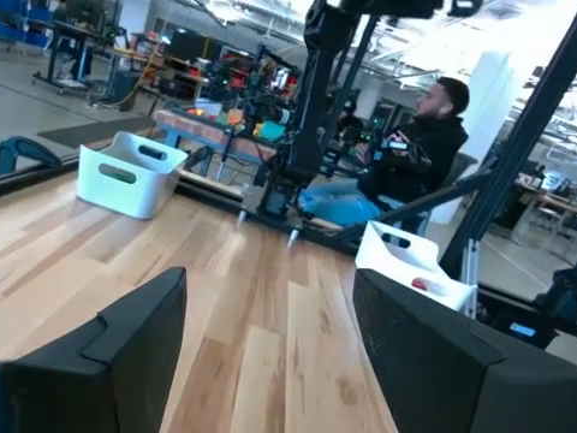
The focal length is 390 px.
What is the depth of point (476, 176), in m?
0.709
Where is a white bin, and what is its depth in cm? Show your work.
Position in the image: (385, 256)
Edges: (362, 240), (475, 289)
Size in the image = √((475 − 362)² + (289 − 240)²) = 123 px
Real size ≈ 19.5 cm
Depth = focal length × real size ÷ size in the image = 390 × 19.5 ÷ 123 = 61.8 cm
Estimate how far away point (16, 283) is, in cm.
37.4
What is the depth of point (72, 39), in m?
4.784
